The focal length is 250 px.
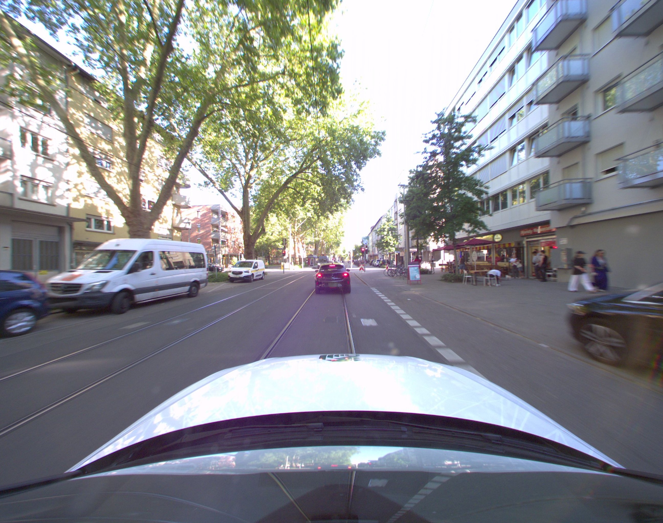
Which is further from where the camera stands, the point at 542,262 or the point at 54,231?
the point at 54,231

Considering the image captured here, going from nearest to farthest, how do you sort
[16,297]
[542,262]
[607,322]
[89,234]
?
1. [607,322]
2. [16,297]
3. [542,262]
4. [89,234]

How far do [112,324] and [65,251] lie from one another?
18.2 metres

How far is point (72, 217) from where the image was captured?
18.8 m

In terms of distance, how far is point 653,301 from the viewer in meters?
3.02

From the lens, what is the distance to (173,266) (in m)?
10.6

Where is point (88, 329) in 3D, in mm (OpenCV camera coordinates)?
(-6186, 1713, 6193)

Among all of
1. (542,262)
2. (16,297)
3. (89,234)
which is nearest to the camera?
(16,297)

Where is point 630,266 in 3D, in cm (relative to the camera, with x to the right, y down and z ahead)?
(1179, 25, 994)

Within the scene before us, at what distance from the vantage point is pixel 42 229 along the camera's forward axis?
673 inches

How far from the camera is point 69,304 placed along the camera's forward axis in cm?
727

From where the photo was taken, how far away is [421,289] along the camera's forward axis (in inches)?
488

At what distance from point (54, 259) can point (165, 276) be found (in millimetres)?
15317

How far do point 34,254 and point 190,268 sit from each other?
14534 millimetres

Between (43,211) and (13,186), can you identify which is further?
(43,211)

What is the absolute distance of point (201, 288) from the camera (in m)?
12.5

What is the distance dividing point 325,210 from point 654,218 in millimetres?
24386

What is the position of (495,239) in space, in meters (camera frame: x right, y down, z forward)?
(13.27, -1.66, 20.66)

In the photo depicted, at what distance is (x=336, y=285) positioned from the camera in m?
11.1

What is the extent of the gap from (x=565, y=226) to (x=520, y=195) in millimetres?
4130

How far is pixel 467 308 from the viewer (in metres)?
7.53

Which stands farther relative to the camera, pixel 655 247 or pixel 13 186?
pixel 13 186

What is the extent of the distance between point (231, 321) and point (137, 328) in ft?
7.19
